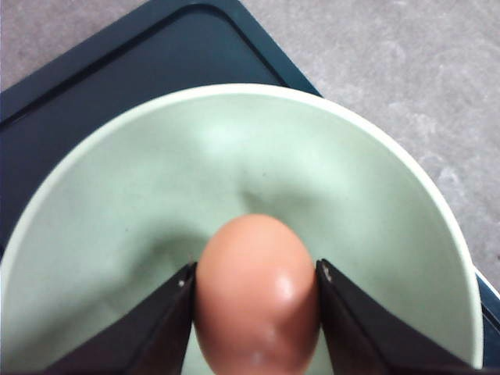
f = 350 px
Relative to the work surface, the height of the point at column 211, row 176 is 2.8 cm.
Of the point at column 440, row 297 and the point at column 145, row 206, the point at column 440, row 297 is higher.
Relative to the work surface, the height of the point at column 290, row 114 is 5.9 cm.
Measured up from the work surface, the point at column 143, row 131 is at 5.8 cm.
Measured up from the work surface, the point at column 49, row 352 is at 4.9 cm.
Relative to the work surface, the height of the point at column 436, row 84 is 0.0 cm.
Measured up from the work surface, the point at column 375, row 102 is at 0.0 cm.
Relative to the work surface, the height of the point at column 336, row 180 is 4.1 cm.
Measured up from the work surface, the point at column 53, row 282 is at 4.9 cm.
